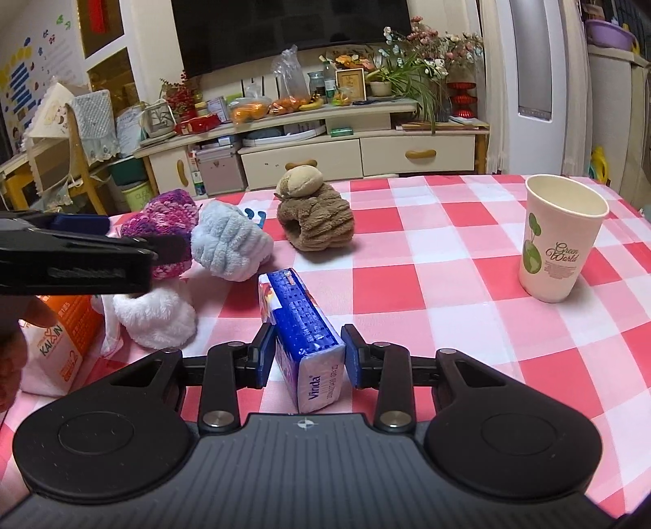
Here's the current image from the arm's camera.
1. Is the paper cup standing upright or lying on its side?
Standing upright
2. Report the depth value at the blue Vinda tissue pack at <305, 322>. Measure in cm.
11.8
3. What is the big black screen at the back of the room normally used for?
It is normally used for watching shows and films.
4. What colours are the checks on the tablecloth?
Red, pink and white
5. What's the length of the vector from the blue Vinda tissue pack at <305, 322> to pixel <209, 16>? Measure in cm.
165.4
